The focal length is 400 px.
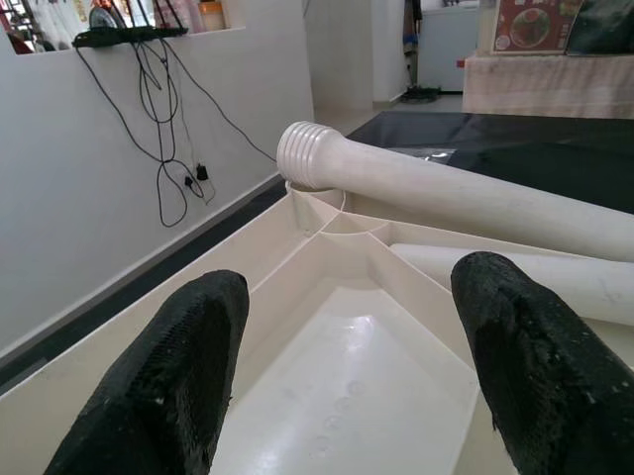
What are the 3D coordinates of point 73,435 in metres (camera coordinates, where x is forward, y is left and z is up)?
(0.058, 0.035, -0.028)

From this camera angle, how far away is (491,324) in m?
0.079

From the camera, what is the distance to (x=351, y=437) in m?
0.154

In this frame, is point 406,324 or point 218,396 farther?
point 406,324

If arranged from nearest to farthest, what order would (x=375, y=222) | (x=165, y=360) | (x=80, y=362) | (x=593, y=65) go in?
(x=165, y=360), (x=80, y=362), (x=375, y=222), (x=593, y=65)

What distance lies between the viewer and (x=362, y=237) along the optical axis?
0.229 meters

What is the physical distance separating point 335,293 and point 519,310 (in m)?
0.157

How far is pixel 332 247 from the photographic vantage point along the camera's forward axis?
0.769 ft

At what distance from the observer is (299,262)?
0.738 feet

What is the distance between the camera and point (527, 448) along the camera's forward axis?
68 millimetres

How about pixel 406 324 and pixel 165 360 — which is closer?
pixel 165 360

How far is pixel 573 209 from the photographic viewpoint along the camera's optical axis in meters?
0.199

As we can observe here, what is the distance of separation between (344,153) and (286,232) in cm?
6.3

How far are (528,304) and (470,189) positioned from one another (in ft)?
0.521

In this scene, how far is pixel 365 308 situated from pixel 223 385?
0.445 ft

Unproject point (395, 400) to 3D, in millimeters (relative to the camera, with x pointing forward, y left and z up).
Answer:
(164, -32, -66)

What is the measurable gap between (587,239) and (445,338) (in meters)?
0.084

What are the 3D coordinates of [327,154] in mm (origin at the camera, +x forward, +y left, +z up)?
(254, -6, 54)

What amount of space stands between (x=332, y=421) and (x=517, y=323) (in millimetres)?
113

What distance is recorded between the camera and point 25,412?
15.1cm

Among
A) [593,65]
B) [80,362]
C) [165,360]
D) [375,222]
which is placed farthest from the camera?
[593,65]

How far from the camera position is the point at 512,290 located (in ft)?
0.251

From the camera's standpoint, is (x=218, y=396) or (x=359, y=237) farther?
(x=359, y=237)
